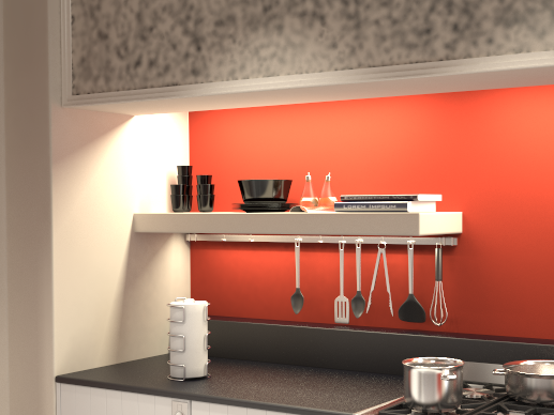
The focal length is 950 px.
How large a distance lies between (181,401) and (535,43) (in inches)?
68.3

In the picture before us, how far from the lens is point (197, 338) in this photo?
142 inches

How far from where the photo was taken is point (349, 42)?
3074mm

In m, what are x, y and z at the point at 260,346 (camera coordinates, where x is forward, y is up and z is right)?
(4.04, -0.59, -0.07)

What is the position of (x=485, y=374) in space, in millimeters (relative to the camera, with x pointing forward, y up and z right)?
(3451, -618, 770)

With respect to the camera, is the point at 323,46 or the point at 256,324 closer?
the point at 323,46

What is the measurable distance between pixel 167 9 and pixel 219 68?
1.09 ft

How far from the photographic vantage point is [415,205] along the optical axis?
3477mm

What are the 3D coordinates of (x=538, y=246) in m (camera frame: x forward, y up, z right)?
(3.49, -0.15, 0.97)

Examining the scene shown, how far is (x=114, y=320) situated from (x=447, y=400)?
1.64 m

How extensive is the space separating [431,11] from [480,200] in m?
0.96

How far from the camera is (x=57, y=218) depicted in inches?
149

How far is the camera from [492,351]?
344 centimetres

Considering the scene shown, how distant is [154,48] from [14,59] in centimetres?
68

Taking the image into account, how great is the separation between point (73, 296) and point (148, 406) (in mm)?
622

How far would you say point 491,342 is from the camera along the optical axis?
3.44 m

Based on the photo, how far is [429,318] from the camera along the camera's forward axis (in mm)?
3742

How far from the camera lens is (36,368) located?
3.82 metres

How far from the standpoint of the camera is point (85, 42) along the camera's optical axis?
376cm

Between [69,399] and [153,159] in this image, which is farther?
[153,159]

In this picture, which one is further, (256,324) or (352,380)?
(256,324)

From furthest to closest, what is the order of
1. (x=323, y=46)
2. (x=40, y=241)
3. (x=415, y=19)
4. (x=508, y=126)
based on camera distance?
(x=40, y=241) > (x=508, y=126) > (x=323, y=46) > (x=415, y=19)

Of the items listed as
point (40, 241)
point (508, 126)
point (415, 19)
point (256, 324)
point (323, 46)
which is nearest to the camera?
point (415, 19)
